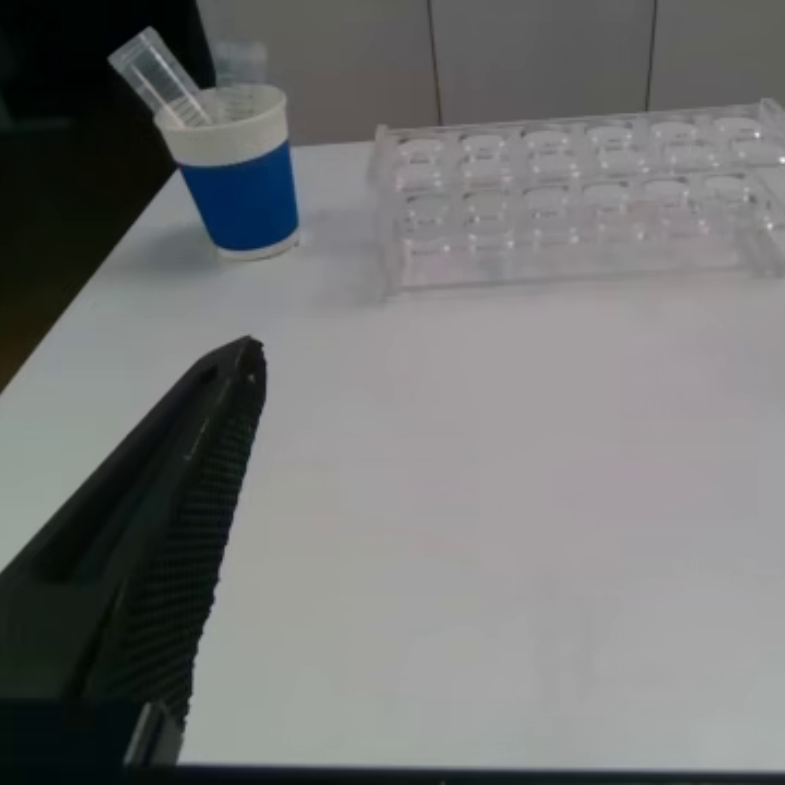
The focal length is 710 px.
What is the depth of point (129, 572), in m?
0.074
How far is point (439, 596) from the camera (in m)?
0.259
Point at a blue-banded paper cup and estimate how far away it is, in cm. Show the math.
Position in the image: (230, 155)
Endpoints: (224, 122), (260, 257)
Span in the image = sqrt((260 - 224)**2 + (257 - 122)**2) = 140 px
Physical span ~ 8.7 cm
Distance = focal length * physical span / span in the image = 710 * 8.7 / 140 = 44.1 cm
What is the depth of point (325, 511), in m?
0.294
